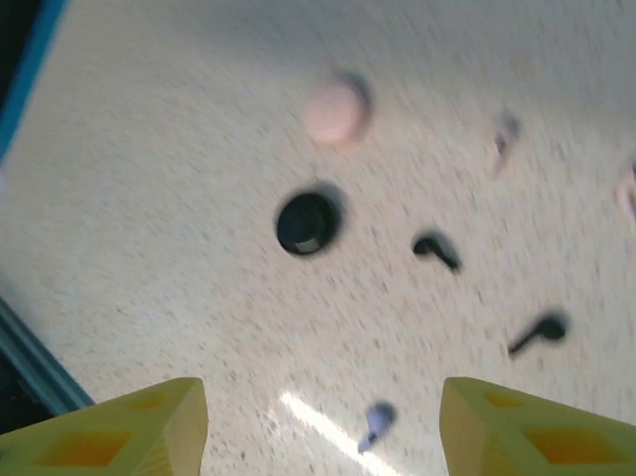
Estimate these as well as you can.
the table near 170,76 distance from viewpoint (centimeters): 46.0
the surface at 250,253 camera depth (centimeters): 37.7
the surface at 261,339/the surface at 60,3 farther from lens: surface at 60,3
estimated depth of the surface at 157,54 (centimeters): 47.7
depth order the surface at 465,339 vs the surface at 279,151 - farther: surface at 279,151
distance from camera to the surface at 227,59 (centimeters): 42.4
